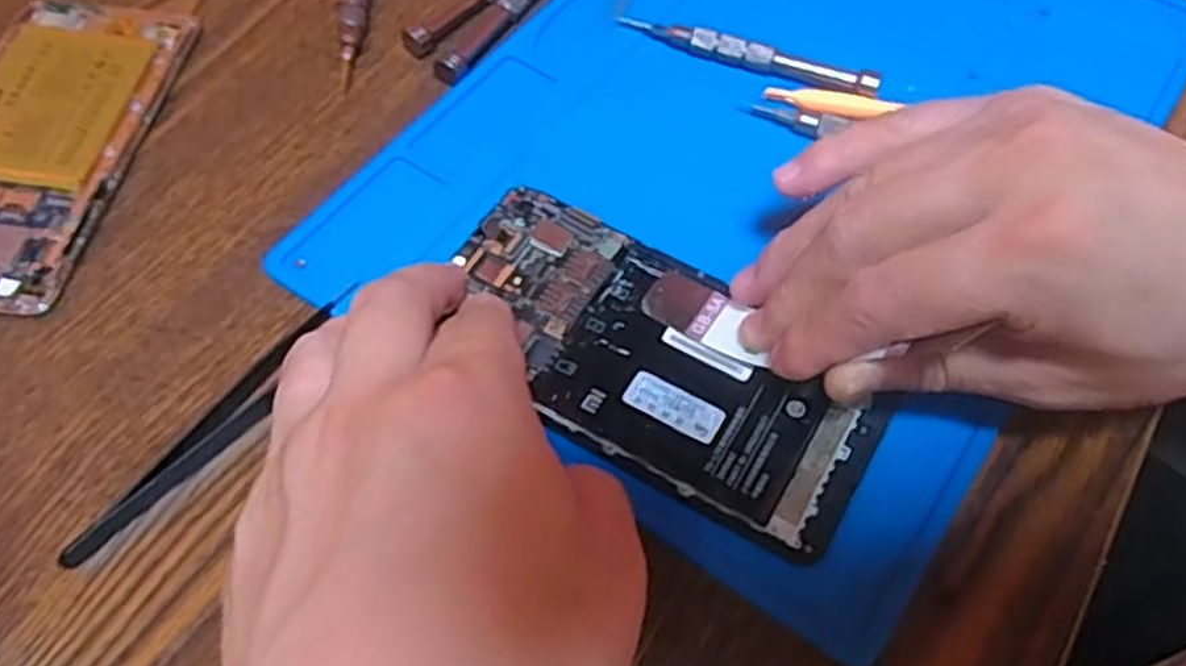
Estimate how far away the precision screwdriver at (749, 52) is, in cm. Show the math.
Edges: (617, 20), (878, 90)
Physical size across the view ≈ 10.5 cm
Size in the image = √((878 - 617)² + (90 - 20)²) = 270 px
Focal length ≈ 870 px
Depth = focal length · physical size / size in the image = 870 · 10.5 / 270 = 33.8 cm
